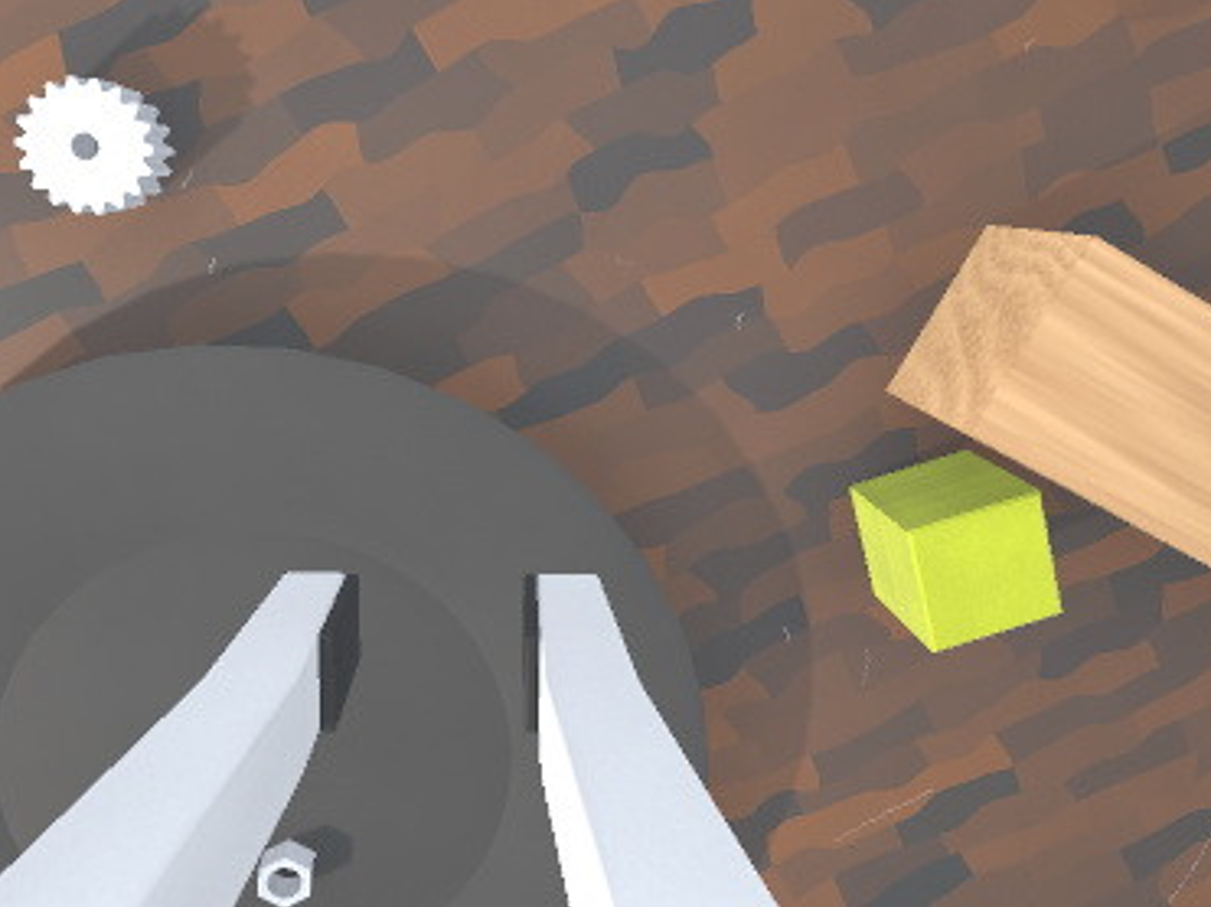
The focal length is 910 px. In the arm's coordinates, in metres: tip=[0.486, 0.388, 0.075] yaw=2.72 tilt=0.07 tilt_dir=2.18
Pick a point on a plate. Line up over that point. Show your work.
Plate: at (122, 595)
Where the gripper would land: (445, 456)
Error right in the picture ≈ -0.078 m
Error up in the picture ≈ -0.037 m
Picture right, in the arm's axes = (cos(yaw), sin(yaw)) = (cos(2.72), sin(2.72)) = (-0.912, 0.409)
Picture up, in the arm's axes = (-sin(yaw), cos(yaw)) = (-0.409, -0.912)
Move = error right · picture right + error up · picture up = -0.078 · (-0.912, 0.409) + (-0.037) · (-0.409, -0.912) = (0.086, 0.002) m
Target = tip + move = (0.486, 0.388) + (0.086, 0.002) = (0.572, 0.390) m
Length of the move = √(0.086² + 0.002²) = 0.086 m
Lined up already (within 0.02 m)? 0.086 ≥ 0.02, so no
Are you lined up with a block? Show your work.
Block: at (958, 549)
Where the gripper would land: (445, 456)
Error right in the picture ≈ 0.114 m
Error up in the picture ≈ -0.018 m
Picture right, in the arm's axes = (cos(yaw), sin(yaw)) = (cos(2.72), sin(2.72)) = (-0.912, 0.409)
Picture up, in the arm's axes = (-sin(yaw), cos(yaw)) = (-0.409, -0.912)
Move = error right · picture right + error up · picture up = 0.114 · (-0.912, 0.409) + (-0.018) · (-0.409, -0.912) = (-0.097, 0.063) m
Target = tip + move = (0.486, 0.388) + (-0.097, 0.063) = (0.389, 0.451) m
Length of the move = √((-0.097)² + 0.063²) = 0.116 m
Lined up (within 0.02 m)? 0.116 ≥ 0.02, so no
